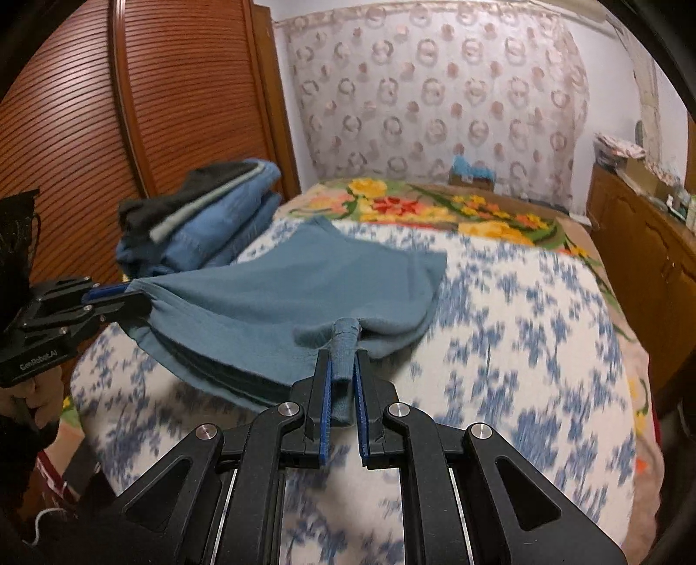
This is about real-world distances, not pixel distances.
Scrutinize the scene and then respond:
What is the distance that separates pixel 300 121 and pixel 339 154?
460mm

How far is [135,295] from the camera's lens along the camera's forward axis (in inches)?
5.63

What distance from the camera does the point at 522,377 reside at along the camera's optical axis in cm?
18.5

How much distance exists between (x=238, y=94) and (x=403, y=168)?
1.38m

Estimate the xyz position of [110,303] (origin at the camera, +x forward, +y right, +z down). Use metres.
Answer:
(0.132, -0.157, 0.010)

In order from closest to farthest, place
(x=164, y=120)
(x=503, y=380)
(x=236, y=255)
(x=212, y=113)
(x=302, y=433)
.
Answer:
(x=302, y=433), (x=503, y=380), (x=236, y=255), (x=164, y=120), (x=212, y=113)

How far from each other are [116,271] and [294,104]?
76.60 inches

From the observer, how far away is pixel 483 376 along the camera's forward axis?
19.7 centimetres

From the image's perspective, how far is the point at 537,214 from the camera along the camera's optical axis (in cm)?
98.7

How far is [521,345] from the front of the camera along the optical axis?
0.693 ft

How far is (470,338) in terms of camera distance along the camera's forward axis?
0.23 m

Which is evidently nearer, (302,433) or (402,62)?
(302,433)

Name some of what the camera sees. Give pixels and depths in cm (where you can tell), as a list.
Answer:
- cardboard box [471,181]: 155.5 cm
- brown slatted door [131,109]

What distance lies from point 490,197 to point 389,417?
1401 millimetres

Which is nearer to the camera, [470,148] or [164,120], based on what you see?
[164,120]

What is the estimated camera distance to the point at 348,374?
0.11m

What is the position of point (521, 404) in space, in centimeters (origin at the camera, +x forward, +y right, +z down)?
(16.8, 14.8, 9.5)

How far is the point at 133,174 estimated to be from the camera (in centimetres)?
64.4
